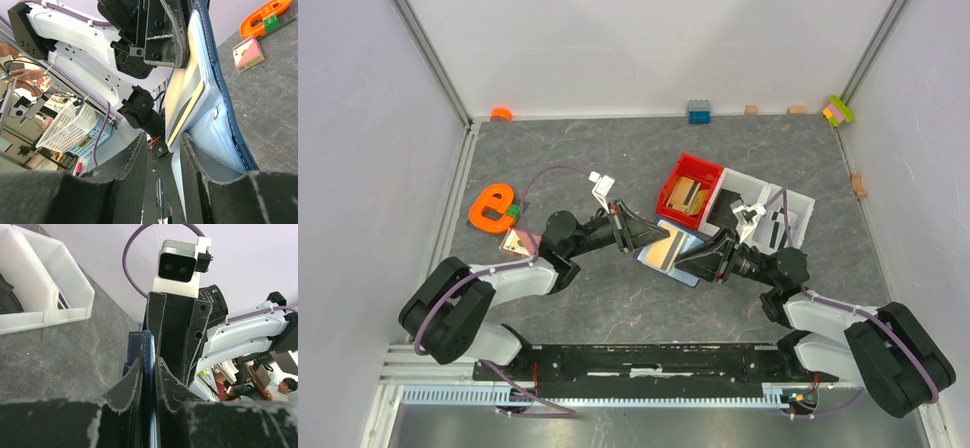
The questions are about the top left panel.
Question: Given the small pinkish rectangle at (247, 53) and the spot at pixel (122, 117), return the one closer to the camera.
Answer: the small pinkish rectangle at (247, 53)

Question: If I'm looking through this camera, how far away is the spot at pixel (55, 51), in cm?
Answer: around 44.4 cm

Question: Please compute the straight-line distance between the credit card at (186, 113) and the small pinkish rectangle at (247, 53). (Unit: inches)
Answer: around 16.5 in

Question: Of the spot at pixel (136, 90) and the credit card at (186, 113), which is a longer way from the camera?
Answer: the spot at pixel (136, 90)

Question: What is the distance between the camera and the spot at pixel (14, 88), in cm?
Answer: around 74.1 cm

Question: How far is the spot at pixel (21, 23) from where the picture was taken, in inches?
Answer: around 15.3 in

